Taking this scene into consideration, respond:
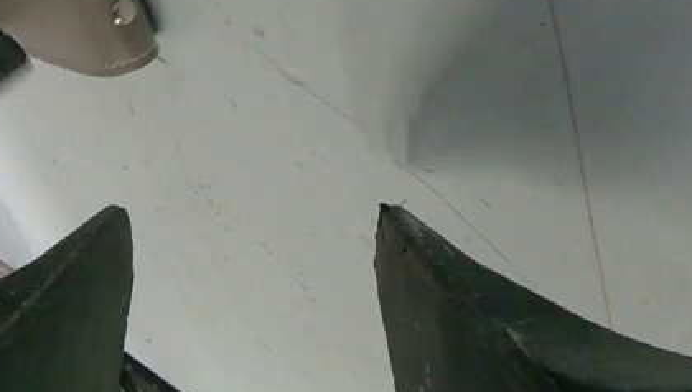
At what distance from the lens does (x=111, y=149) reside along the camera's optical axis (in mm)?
261

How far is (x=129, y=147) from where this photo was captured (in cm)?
24.8

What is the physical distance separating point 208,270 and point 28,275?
0.172 metres

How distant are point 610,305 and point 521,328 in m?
0.064

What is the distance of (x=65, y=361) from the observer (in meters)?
0.094

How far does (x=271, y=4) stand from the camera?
151mm

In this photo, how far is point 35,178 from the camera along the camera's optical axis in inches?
14.01

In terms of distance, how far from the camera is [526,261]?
151 mm

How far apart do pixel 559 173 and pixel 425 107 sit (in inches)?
1.09

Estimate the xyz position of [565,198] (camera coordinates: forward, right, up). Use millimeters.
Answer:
(133, 39, 0)

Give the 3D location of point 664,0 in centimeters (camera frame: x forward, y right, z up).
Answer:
(10.0, 4.3, 2.7)

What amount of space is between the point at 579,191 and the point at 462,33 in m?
0.035

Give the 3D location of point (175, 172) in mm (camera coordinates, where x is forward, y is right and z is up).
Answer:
(234, -58, 8)

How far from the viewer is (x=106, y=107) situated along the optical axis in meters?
0.239

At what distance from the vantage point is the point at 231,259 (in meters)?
0.249

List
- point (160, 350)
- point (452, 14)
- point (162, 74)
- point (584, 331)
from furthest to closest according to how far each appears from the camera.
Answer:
point (160, 350), point (162, 74), point (452, 14), point (584, 331)

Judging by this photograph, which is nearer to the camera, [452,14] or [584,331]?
[584,331]

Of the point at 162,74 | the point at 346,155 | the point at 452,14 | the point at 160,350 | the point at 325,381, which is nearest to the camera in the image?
the point at 452,14

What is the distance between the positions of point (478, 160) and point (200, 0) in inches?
3.01

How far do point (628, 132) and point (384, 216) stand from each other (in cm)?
4.7

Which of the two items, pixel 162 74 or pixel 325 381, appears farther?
pixel 325 381

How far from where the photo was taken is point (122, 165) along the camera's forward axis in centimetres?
26.3

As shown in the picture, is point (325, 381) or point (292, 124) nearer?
point (292, 124)
